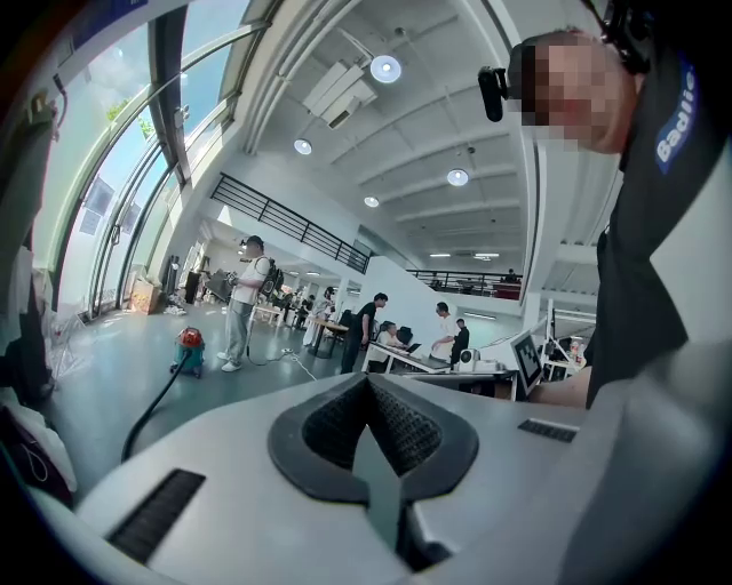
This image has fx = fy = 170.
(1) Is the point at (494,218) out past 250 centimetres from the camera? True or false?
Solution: true
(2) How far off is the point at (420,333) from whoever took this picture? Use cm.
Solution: 497.1 centimetres
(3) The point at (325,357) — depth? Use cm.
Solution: 364.5 centimetres
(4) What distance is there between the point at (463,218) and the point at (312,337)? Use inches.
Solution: 284.6 inches
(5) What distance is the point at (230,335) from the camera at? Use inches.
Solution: 68.6 inches
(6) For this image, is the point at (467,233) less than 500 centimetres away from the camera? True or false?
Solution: false
